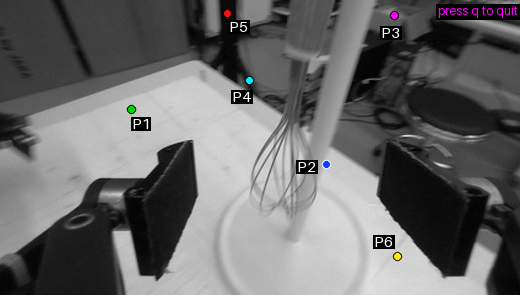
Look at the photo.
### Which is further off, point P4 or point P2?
point P4

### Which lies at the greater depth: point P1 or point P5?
point P5

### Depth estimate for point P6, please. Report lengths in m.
0.36 m

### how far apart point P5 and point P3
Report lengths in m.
1.63 m

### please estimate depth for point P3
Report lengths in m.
2.25 m

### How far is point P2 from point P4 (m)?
1.17 m

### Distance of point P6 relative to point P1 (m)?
0.58 m

